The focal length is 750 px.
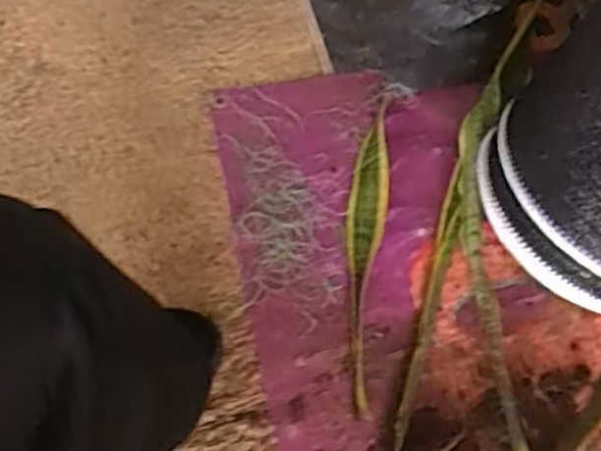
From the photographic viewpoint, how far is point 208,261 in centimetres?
79.6

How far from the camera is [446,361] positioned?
0.78 meters

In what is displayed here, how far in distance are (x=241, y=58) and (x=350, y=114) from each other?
148mm

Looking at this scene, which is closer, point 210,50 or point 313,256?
point 313,256

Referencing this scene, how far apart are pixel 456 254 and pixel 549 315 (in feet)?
0.38

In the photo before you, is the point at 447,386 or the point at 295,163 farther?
the point at 295,163

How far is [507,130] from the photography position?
0.74 m

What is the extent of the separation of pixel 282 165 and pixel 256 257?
112 millimetres

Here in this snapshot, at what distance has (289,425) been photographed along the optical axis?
735 mm

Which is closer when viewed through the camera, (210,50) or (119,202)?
(119,202)

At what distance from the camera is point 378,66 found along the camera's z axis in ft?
2.93

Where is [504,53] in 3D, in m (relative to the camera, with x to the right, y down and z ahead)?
(0.239, -0.202, 0.889)

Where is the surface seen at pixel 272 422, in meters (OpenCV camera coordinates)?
(-0.028, 0.192, 0.737)

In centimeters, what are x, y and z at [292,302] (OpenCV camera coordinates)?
(-0.8, 8.0, 78.6)

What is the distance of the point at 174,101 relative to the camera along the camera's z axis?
87.6 centimetres

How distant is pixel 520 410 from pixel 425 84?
0.38 meters

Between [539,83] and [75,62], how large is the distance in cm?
52.1

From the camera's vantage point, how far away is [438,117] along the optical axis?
88.4cm

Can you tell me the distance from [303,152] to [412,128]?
0.13m

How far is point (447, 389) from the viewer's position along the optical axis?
0.76 m

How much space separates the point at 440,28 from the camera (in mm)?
800
